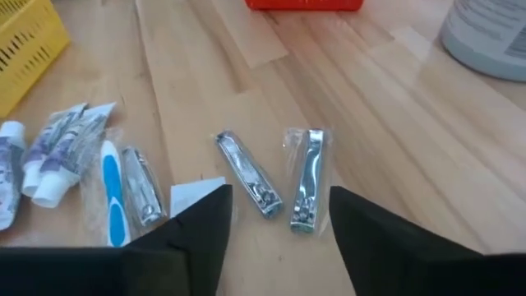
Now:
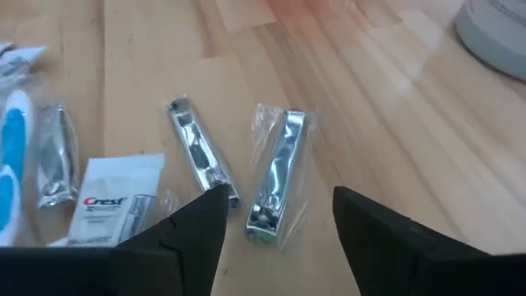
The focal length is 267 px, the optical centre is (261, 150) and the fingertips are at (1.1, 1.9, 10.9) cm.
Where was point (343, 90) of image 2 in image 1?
[351, 107]
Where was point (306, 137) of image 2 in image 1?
[327, 150]
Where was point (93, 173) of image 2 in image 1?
[175, 196]
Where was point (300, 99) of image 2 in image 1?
[317, 119]
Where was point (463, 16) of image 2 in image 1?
[445, 29]
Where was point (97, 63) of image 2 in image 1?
[153, 110]
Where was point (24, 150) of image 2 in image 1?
[120, 184]
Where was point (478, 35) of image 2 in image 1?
[459, 46]
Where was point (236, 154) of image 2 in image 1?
[275, 170]
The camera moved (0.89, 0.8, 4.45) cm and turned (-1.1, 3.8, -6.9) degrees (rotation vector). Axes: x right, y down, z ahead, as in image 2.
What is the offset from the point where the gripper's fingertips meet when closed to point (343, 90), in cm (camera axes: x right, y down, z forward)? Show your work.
Same point in image 1: (351, 107)
Lens distortion: small
Without the rotation = (351, 107) rotated by (1.1, -3.8, 6.9) degrees = (337, 113)
Shift in y = 113 - 90 = 23 px
Pixels from centre = 113 - 150 = -37 px
Depth = (focal length * move down - pixels from centre * move ahead) / shift = (267 * 0.8 - (-37) * 4.45) / 23 = (213.6 - (-164.65)) / 23 = 378.25 / 23 = 16.4 cm
Right of the camera = (x - centre x) * depth / focal length = (343 - 261) * 16.4 / 267 = 5.0 cm
Down from the camera = (y - centre y) * depth / focal length = (90 - 150) * 16.4 / 267 = -3.7 cm
Offset = (right, down, depth) - fingertips = (5.0, -3.7, 16.4) - (1.1, 1.9, 10.9) = (3.9, -5.6, 5.5) cm
If I closed now, would that point be between the fingertips? no
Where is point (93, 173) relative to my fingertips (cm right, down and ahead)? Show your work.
Same point in image 1: (175, 196)
Lens distortion: small
Without the rotation = (175, 196) rotated by (1.1, -3.8, 6.9) degrees = (151, 180)
Shift in x = 151 - 93 = 58 px
Pixels from centre = 151 - 261 = -110 px
Depth = (focal length * move right - pixels from centre * move ahead) / shift = (267 * 0.89 - (-110) * 4.45) / 58 = (237.63 - (-489.5)) / 58 = 727.13 / 58 = 12.5 cm
Right of the camera = (x - centre x) * depth / focal length = (93 - 261) * 12.5 / 267 = -7.9 cm
Down from the camera = (y - centre y) * depth / focal length = (173 - 150) * 12.5 / 267 = 1.1 cm
Offset = (right, down, depth) - fingertips = (-7.9, 1.1, 12.5) - (1.1, 1.9, 10.9) = (-9.0, -0.8, 1.6) cm
If I closed now, would that point be between the fingertips? no
